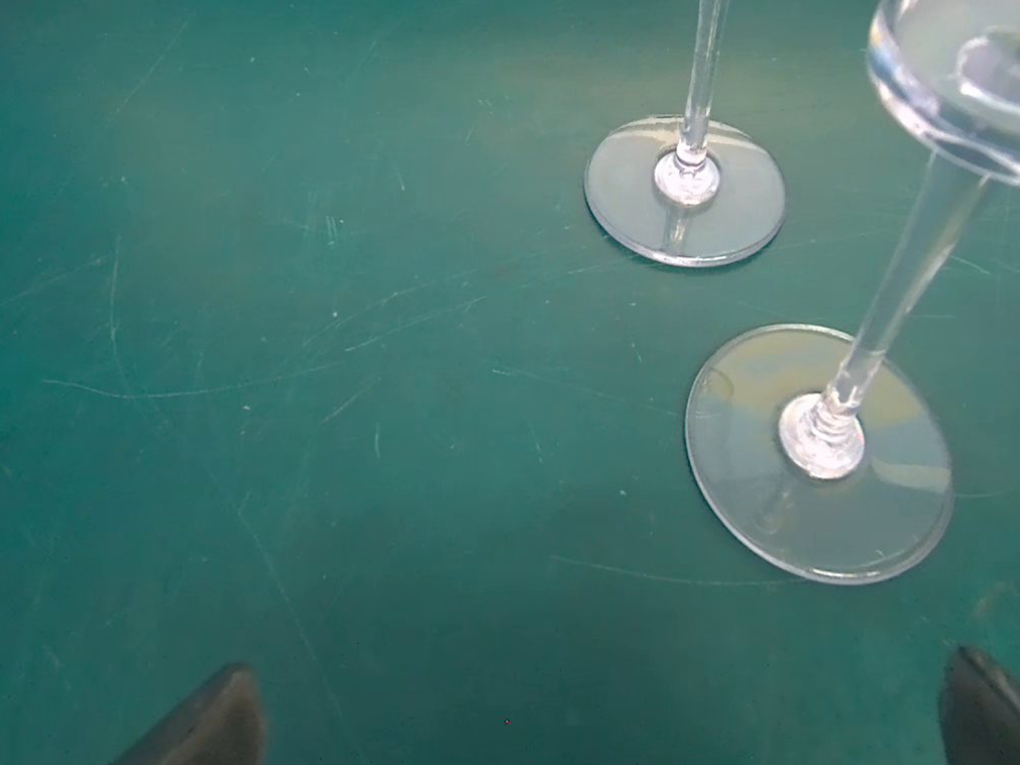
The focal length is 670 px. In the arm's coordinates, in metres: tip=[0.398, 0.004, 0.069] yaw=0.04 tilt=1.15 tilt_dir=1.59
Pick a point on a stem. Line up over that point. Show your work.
Stem: at (913, 277)
Going straight down, the gripper lands at: (574, 763)
Offset right in the picture ~ 0.062 m
Offset up in the picture ~ 0.064 m
Picture right, in the arm's axes = (cos(yaw), sin(yaw)) = (cos(0.04), sin(0.04)) = (0.999, 0.040)
Picture up, in the arm's axes = (-sin(yaw), cos(yaw)) = (-0.040, 0.999)
Move = offset right * picture right + offset up * picture up = 0.062 * (0.999, 0.040) + 0.064 * (-0.040, 0.999) = (0.059, 0.066) m
New position = tip + move = (0.398, 0.004) + (0.059, 0.066) = (0.457, 0.070) m
Length of the move = sqrt(0.059**2 + 0.066**2) = 0.089 m
Lined up before the move (within 0.02 m)? 0.089 >= 0.02, so no
